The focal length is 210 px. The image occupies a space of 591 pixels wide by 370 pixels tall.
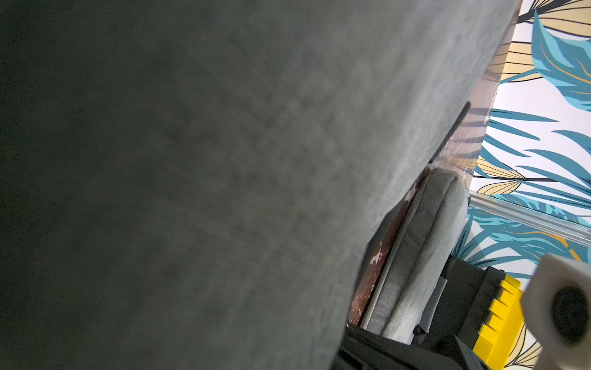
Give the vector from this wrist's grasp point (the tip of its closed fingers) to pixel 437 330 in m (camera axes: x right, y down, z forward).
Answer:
(0.321, 0.258, 0.368)

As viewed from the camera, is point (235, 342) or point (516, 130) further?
point (516, 130)

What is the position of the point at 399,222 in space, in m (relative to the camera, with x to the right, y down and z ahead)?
(0.112, 0.038, 0.222)

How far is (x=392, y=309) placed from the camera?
0.735 ft

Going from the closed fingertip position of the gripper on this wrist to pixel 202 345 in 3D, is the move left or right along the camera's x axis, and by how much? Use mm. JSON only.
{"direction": "left", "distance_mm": 29}

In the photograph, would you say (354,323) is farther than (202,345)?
Yes

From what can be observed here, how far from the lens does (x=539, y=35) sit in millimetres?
313

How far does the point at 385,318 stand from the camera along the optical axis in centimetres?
22.7

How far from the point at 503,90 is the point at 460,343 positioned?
48.8 cm

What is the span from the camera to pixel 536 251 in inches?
22.89

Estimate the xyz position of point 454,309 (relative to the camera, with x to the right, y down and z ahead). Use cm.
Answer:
(36.4, 26.5, 46.8)

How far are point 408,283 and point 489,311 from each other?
1.294 feet

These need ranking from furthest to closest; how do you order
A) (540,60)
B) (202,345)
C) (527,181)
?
(527,181), (540,60), (202,345)

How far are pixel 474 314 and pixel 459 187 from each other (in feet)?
1.351

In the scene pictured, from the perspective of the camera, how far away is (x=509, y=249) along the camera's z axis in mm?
608

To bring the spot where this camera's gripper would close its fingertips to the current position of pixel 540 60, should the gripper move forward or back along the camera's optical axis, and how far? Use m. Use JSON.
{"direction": "forward", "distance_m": 0.242}

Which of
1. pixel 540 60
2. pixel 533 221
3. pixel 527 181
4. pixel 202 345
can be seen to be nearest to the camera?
pixel 202 345

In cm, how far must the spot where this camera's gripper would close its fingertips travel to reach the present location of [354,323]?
17.9

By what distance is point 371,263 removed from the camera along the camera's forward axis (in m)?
0.206

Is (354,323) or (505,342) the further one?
(505,342)

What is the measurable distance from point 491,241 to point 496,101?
433mm

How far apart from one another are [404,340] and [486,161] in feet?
1.729

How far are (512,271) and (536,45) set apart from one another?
0.561 meters

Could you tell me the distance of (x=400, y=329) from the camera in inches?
9.30

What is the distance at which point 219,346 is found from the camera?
0.215 ft

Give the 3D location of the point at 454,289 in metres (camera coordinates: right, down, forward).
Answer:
(0.377, 0.231, 0.486)

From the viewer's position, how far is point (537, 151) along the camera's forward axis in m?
0.461
